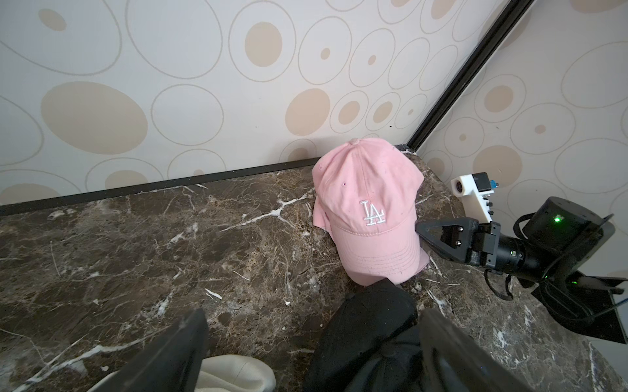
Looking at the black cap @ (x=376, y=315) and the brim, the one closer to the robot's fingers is the black cap.
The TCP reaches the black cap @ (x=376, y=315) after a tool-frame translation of 8.0 cm right, 16.0 cm down and 11.8 cm forward.
